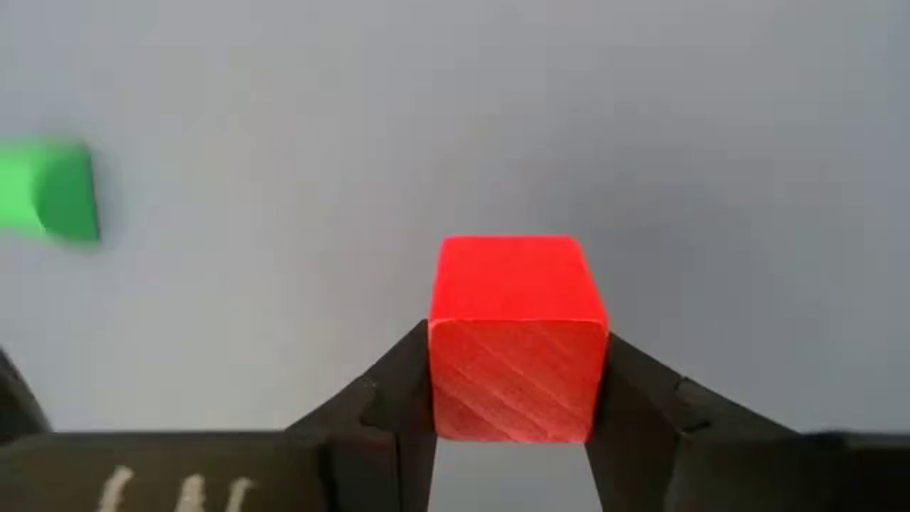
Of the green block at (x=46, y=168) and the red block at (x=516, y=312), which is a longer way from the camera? the green block
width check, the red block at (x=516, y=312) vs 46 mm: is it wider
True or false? false
